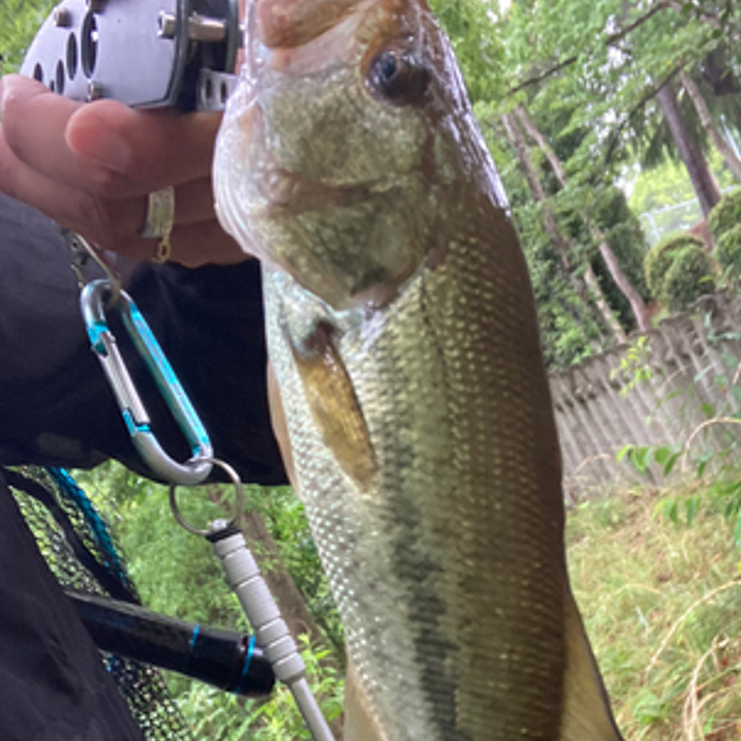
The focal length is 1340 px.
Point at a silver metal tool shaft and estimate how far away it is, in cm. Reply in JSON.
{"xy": [307, 705], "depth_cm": 45.8}
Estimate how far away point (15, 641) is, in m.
0.371
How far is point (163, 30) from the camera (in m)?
0.329
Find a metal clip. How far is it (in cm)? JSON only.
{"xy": [158, 28], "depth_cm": 33.0}
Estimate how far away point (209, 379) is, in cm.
44.3
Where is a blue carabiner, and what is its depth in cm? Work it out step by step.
Pixel: (131, 393)
Opposite edges: (92, 283), (195, 484)
Size in pixels = √((195 - 92)² + (484 - 283)²) = 226 px
Physical size ≈ 6.5 cm
Distance = focal length × physical size / size in pixels = 1340 × 6.5 / 226 = 38.5 cm
